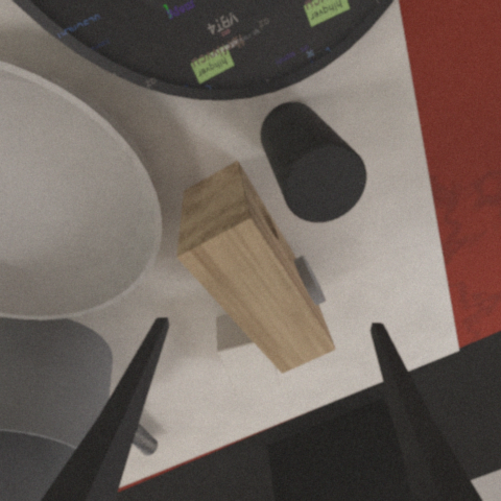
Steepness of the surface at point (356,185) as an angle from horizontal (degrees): 0
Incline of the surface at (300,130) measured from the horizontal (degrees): 90
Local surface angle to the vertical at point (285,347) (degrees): 90
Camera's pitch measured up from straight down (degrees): 36
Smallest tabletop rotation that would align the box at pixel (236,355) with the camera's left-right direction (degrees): 78
